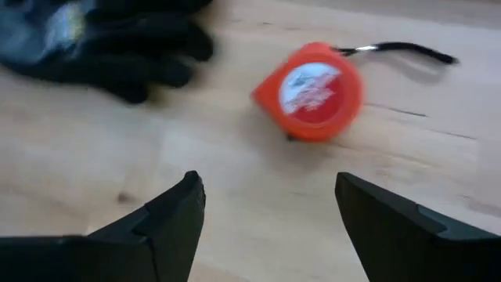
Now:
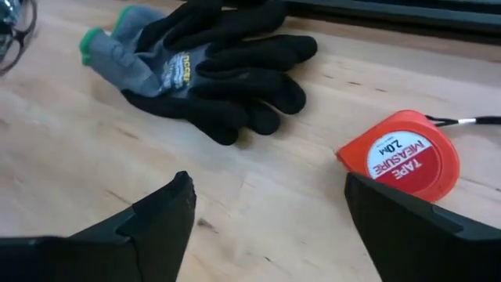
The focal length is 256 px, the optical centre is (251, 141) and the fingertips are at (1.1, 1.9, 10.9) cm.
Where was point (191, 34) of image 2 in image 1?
out of view
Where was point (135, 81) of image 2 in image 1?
[9, 44]
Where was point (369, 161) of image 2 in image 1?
[281, 97]
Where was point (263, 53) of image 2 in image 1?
out of view
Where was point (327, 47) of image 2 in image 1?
out of view
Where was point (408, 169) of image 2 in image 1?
[317, 100]
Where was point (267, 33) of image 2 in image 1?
out of view
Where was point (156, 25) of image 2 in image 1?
out of view
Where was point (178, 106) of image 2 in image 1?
[70, 66]
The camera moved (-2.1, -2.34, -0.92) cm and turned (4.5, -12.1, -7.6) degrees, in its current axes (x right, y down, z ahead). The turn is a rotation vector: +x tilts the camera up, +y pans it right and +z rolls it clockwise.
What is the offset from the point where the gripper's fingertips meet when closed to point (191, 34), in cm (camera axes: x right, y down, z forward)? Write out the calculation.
Match in image 1: out of view, so can't triangulate
Estimated depth ≈ 23.8 cm
Right of the camera = (x - centre x) · depth / focal length = (191 - 251) · 23.8 / 256 = -5.6 cm
Down from the camera = (y - centre y) · depth / focal length = (34 - 141) · 23.8 / 256 = -9.9 cm
Offset = (right, down, depth) - fingertips = (-5.6, -9.9, 23.8) - (1.1, 1.9, 10.9) = (-6.7, -11.8, 12.9) cm
If I closed now, would that point be between the fingertips? no
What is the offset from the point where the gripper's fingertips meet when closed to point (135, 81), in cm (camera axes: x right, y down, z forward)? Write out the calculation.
Match in image 1: (9, 44)
Lens distortion: small
Corrected for the turn = (9, 44) rotated by (-4.5, 12.1, 7.6) degrees = (110, 56)
Shift in x = 110 - 135 = -25 px
Pixels from centre = 110 - 251 = -141 px
Depth = (focal length · move right - pixels from centre · move ahead) / shift = (256 · (-2.1) - (-141) · (-0.92)) / (-25) = (-537.6 - 129.72) / (-25) = -667.32 / (-25) = 26.7 cm
Right of the camera = (x - centre x) · depth / focal length = (135 - 251) · 26.7 / 256 = -12.1 cm
Down from the camera = (y - centre y) · depth / focal length = (81 - 141) · 26.7 / 256 = -6.3 cm
Offset = (right, down, depth) - fingertips = (-12.1, -6.3, 26.7) - (1.1, 1.9, 10.9) = (-13.2, -8.2, 15.8) cm
If I closed now, would that point be between the fingertips? no
